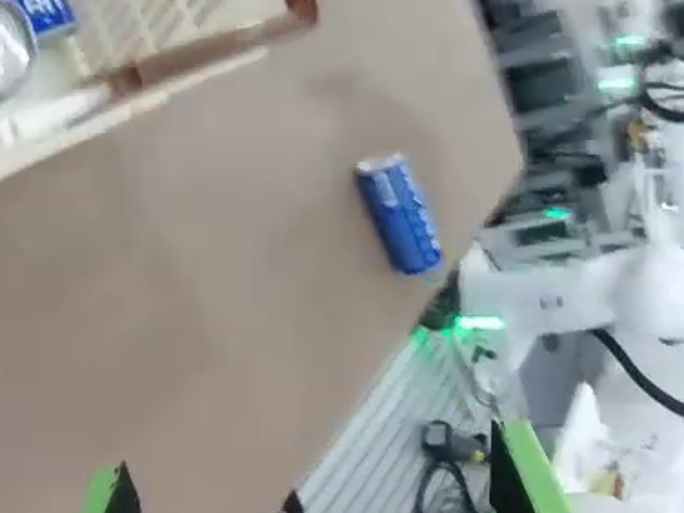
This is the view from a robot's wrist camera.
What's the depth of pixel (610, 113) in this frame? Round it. 271 centimetres
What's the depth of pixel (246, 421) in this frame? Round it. 53 centimetres
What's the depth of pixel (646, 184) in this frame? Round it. 284 centimetres
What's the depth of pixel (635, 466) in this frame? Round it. 131 centimetres
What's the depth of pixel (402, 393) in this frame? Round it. 98 centimetres
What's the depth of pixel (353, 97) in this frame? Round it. 73 centimetres
